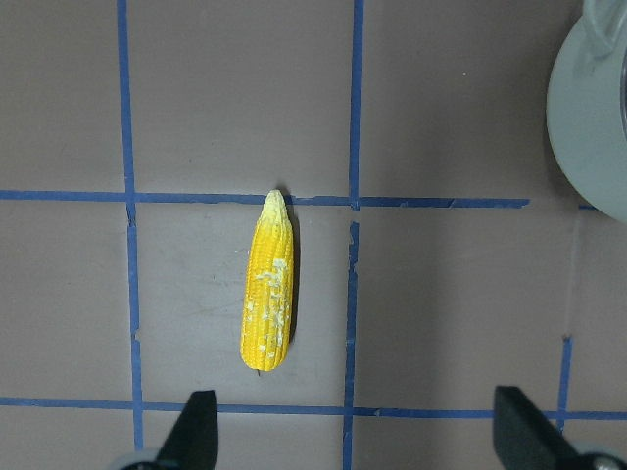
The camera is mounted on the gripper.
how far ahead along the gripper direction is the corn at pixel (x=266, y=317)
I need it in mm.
286 mm.
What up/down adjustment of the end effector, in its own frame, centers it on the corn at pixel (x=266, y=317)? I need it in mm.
Down by 56 mm.
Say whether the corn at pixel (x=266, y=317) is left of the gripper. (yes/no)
Yes.
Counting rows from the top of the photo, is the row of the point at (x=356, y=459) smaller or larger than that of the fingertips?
Larger.
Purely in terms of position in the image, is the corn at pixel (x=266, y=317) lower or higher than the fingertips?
Higher.
